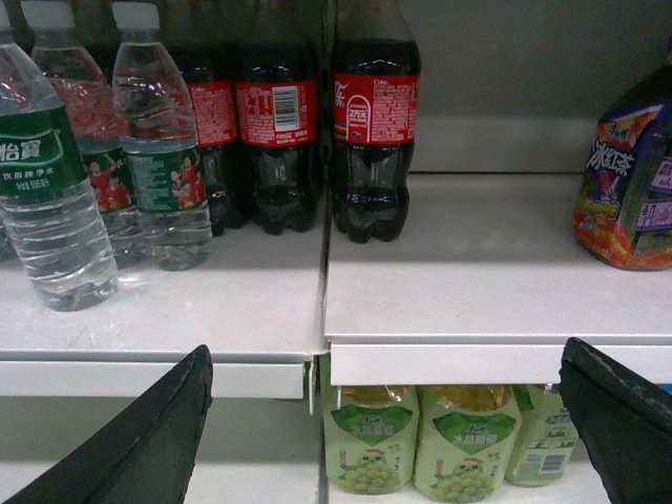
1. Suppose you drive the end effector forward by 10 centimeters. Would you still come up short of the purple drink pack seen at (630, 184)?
Yes.
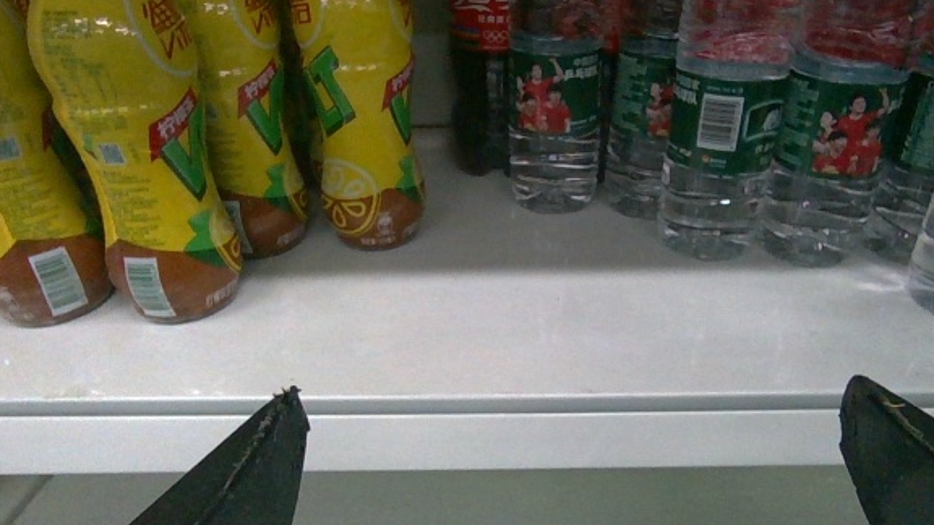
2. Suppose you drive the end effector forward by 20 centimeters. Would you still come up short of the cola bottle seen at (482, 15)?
Yes.
